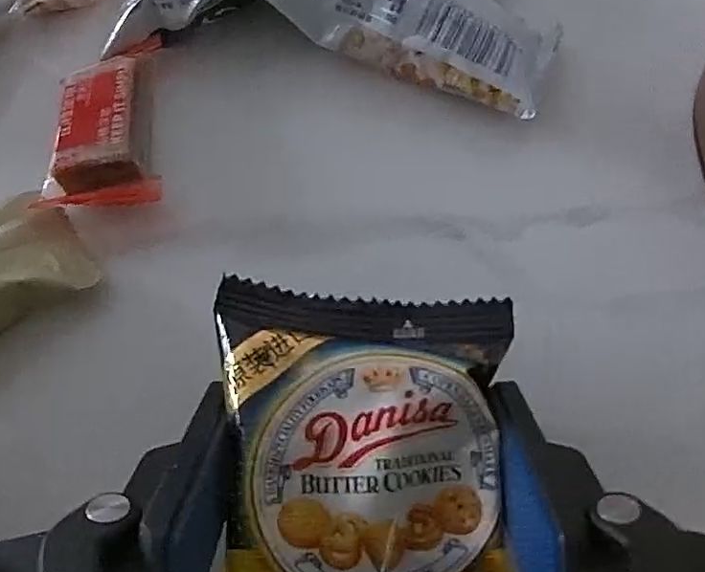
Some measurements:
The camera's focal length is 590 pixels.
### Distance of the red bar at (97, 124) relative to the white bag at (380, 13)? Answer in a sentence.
The distance separating the white bag at (380, 13) and the red bar at (97, 124) is roughly 3.3 inches.

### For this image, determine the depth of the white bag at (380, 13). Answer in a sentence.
The scene depth at the white bag at (380, 13) is 5.9 inches.

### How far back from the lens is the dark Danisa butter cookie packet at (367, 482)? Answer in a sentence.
Measured from the camera, the dark Danisa butter cookie packet at (367, 482) is 3.6 inches away.

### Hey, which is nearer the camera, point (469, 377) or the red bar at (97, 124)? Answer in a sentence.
Comparing point (469, 377) and the red bar at (97, 124), the smaller distance from the camera belongs to point (469, 377).

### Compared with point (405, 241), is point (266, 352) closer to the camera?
yes

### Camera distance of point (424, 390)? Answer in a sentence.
Point (424, 390) has a depth from the camera of 3.8 inches.

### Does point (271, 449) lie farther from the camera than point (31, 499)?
no

